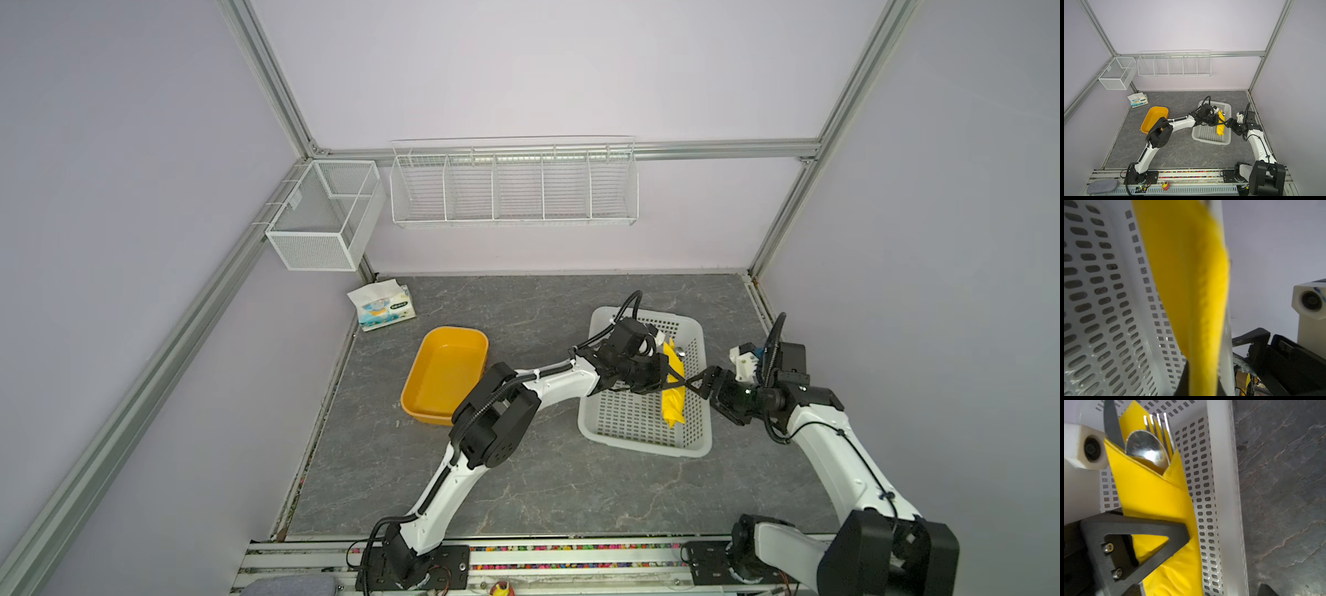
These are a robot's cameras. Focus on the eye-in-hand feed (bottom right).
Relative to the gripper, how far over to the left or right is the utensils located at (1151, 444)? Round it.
3cm left.
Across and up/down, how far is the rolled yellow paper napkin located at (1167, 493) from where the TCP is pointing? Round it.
2cm left / 4cm up.
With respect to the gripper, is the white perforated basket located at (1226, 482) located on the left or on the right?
Right.
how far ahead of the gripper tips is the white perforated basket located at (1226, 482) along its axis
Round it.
About 3cm.
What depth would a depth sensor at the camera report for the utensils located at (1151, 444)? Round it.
About 11cm.
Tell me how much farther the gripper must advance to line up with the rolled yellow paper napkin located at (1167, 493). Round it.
About 4cm.
